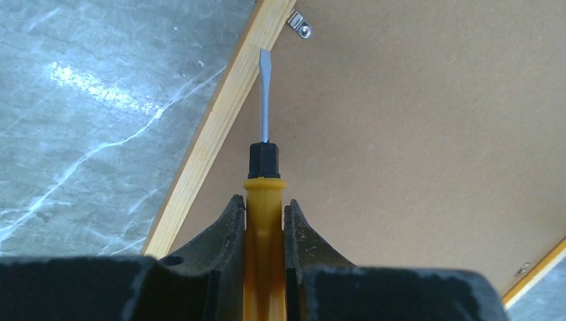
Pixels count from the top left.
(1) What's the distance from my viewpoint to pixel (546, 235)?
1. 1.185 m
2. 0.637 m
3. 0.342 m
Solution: 3. 0.342 m
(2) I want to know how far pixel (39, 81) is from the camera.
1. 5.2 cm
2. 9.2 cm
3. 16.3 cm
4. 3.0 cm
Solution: 3. 16.3 cm
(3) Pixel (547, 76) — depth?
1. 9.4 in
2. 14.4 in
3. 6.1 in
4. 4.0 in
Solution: 1. 9.4 in
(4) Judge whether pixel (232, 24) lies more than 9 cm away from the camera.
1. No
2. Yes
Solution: 2. Yes
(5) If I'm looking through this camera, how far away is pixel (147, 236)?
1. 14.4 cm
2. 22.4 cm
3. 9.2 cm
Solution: 2. 22.4 cm
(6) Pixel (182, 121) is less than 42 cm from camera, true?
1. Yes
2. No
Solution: 1. Yes
